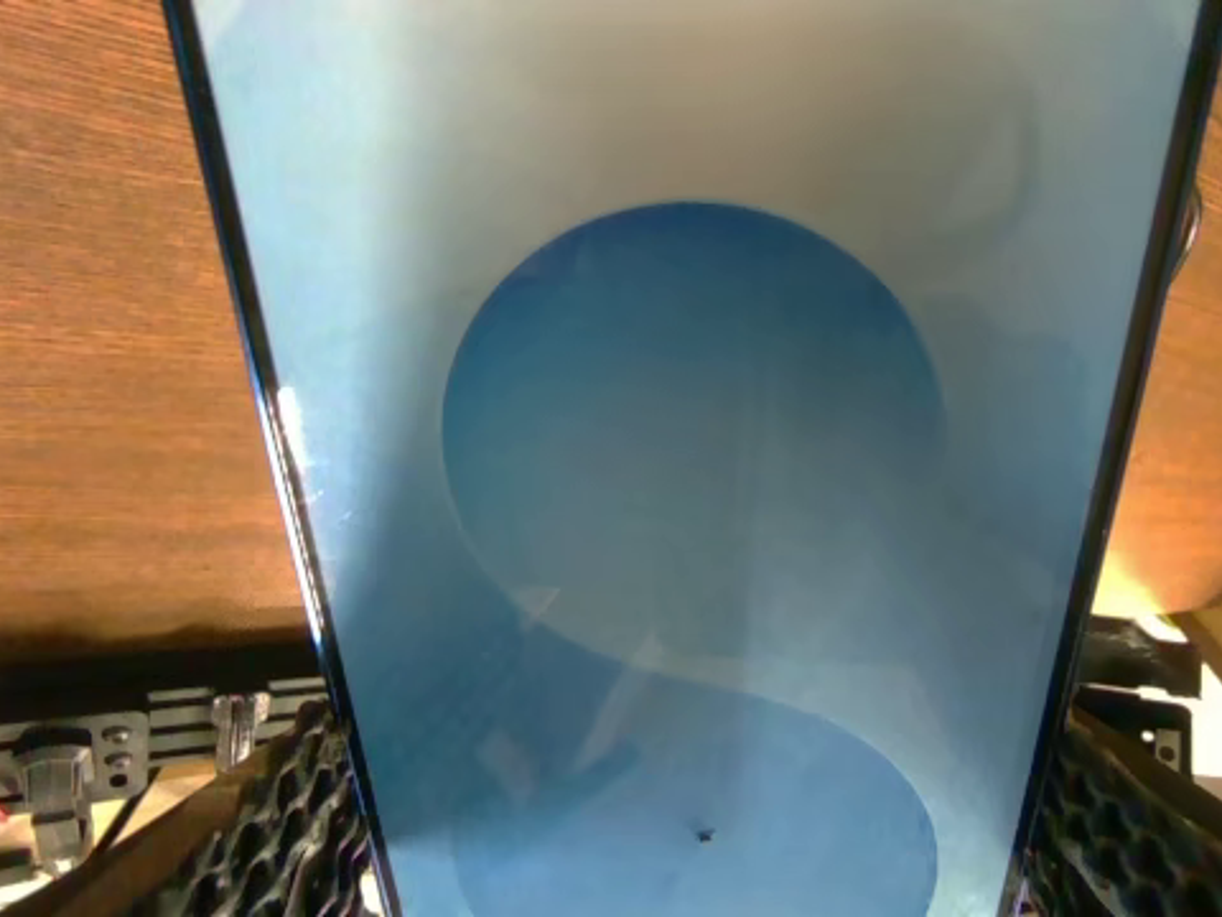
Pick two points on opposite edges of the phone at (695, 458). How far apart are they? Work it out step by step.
Physical span ≈ 7.8 cm
Endpoints: (271, 458), (1123, 458)
Span in pixels = 1123 - 271 = 852 px
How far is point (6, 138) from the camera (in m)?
0.190
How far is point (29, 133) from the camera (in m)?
0.191
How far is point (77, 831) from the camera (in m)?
0.321
